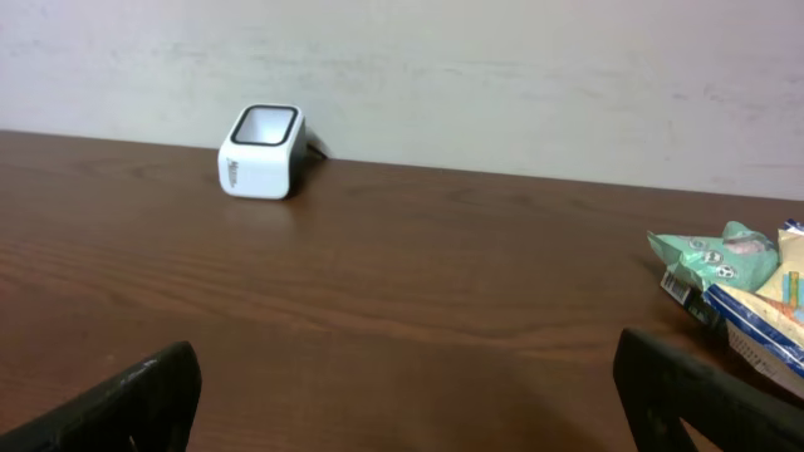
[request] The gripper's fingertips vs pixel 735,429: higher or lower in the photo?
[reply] Higher.
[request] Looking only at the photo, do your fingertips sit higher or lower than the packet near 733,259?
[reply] Lower.
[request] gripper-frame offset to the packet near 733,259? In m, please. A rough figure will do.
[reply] 0.28 m right / 0.10 m down / 0.23 m forward.
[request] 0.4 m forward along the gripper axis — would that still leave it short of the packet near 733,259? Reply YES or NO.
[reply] NO.
